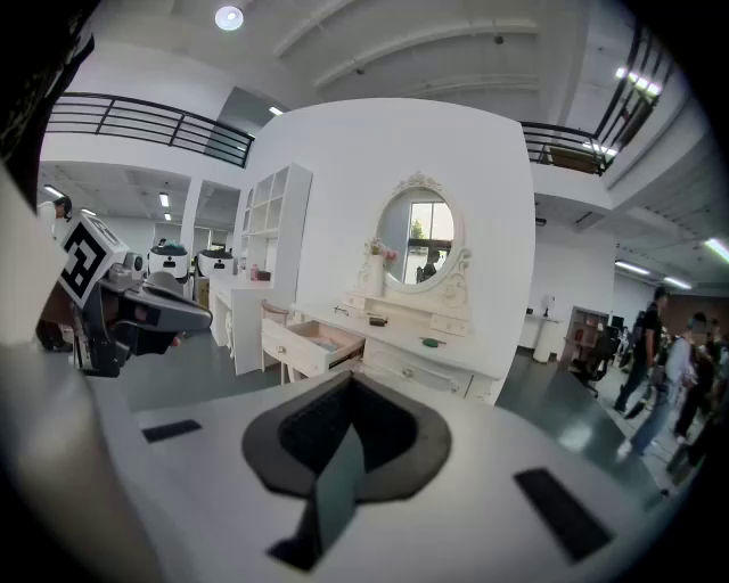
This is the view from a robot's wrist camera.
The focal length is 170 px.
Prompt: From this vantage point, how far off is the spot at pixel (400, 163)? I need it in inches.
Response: 36.4 inches.

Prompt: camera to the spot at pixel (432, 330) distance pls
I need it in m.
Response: 0.739 metres.

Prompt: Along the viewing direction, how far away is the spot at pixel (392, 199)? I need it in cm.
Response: 96.8 centimetres.

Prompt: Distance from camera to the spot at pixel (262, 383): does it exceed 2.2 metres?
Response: No.

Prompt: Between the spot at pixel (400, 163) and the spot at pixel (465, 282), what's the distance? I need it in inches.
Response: 32.5 inches.

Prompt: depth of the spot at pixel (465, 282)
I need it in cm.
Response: 77.6 centimetres.

